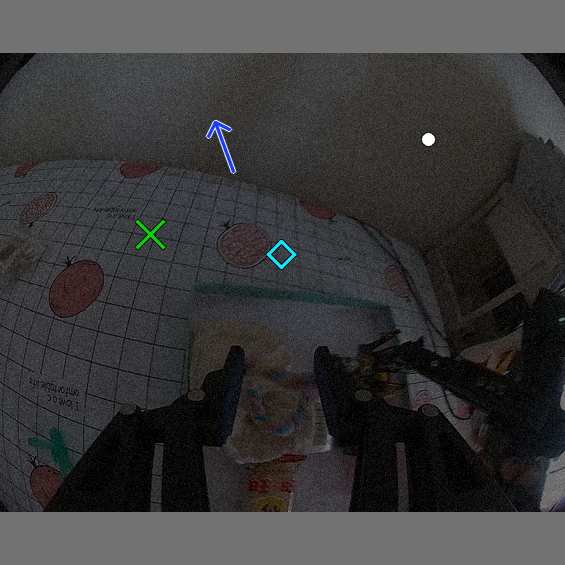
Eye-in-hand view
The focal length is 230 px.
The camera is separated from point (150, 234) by 8.8 inches.
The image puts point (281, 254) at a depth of 11.0 inches.
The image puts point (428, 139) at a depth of 11.2 inches.
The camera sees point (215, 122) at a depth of 11.2 inches.
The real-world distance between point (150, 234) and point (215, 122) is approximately 8.4 inches.
